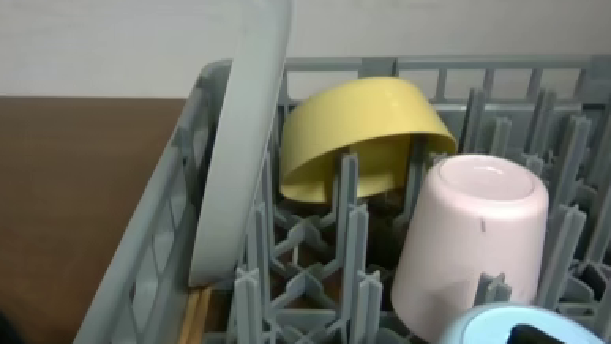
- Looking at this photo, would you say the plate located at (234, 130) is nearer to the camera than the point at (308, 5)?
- Yes.
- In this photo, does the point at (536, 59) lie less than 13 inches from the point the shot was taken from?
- No.
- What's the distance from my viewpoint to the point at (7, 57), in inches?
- 24.1 inches or so.
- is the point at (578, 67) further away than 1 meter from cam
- No.
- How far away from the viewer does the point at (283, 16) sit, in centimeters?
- Roughly 22.9 centimeters from the viewpoint.
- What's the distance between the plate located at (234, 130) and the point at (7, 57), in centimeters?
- The distance is about 54.4 centimeters.
